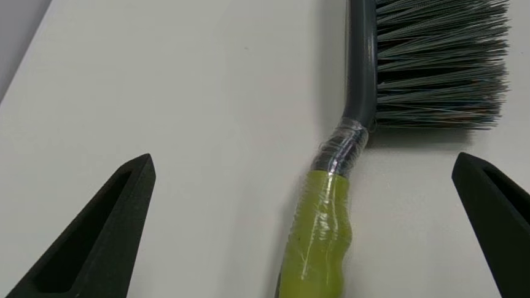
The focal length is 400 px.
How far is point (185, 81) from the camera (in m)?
0.261
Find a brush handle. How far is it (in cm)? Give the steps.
Location: (320, 233)
Opposite edges: (279, 277), (342, 287)
Size in the image = sqrt((342 - 279)**2 + (287 - 277)**2) = 64 px
Actual size ~ 2.8 cm
Depth = focal length * actual size / size in the image = 400 * 2.8 / 64 = 17.5 cm
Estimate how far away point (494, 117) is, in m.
0.201
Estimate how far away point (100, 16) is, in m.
0.293
